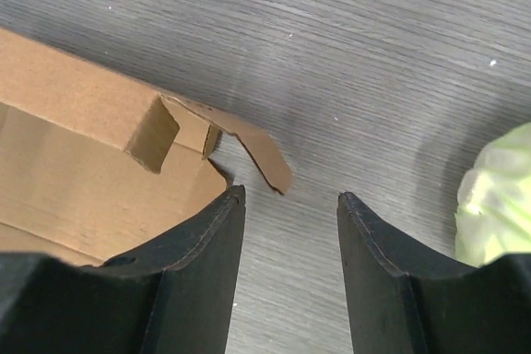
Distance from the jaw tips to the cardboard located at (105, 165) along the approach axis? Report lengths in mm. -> 50 millimetres
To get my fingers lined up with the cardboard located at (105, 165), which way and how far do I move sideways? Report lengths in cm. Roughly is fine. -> 11 centimetres left
